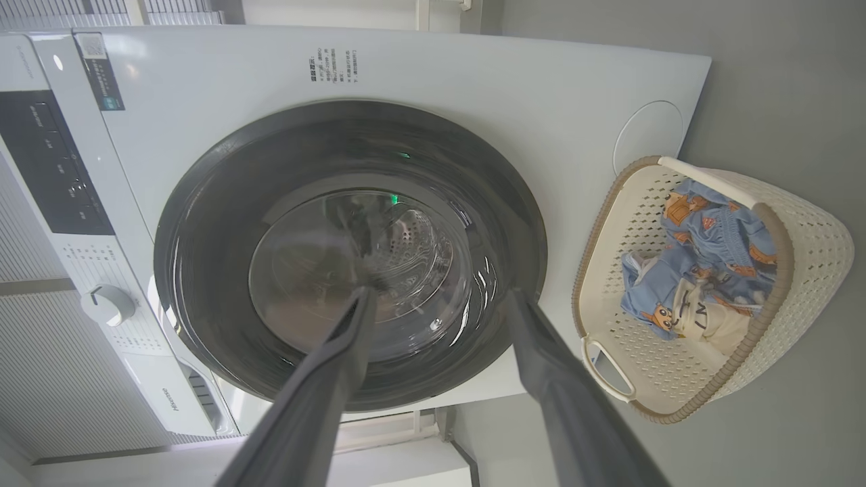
Along the camera's viewing axis, the knob @ <106, 303> is 39.8 centimeters out.
From the image, the width of the knob @ <106, 303> is estimated at 5.2 centimeters.
